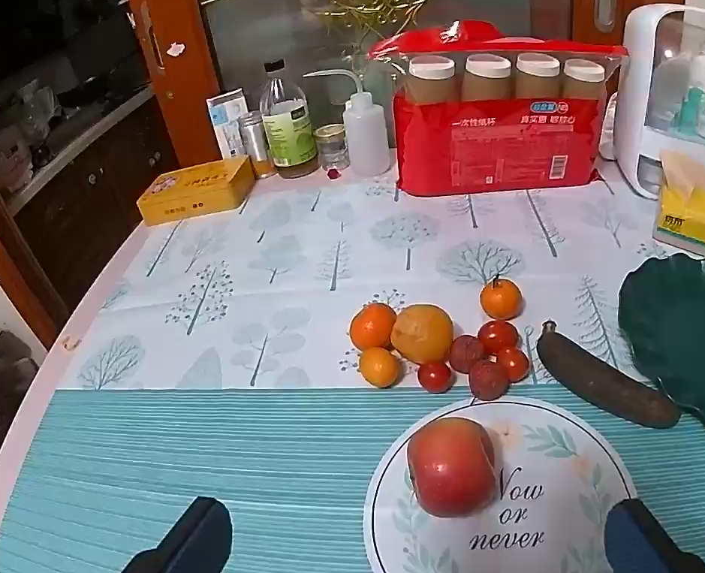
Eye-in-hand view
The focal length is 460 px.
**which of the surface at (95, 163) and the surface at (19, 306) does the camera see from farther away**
surface at (95, 163)

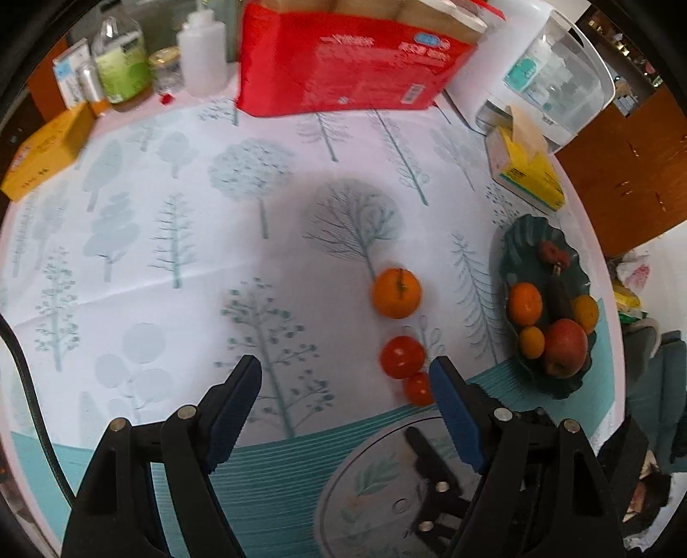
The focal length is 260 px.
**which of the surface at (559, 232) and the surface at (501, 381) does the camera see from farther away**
surface at (559, 232)

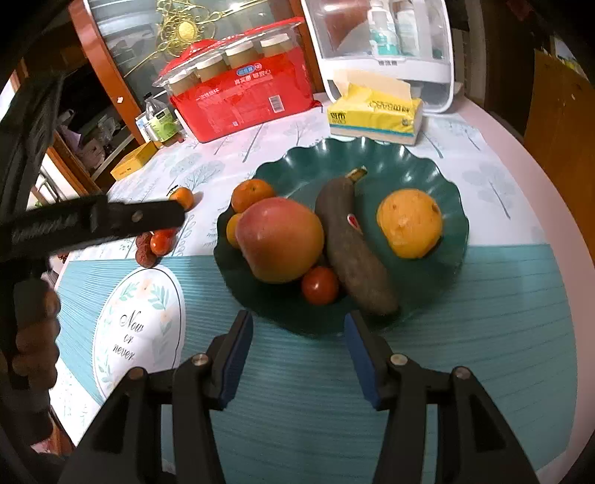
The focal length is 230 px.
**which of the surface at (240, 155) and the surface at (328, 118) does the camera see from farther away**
surface at (240, 155)

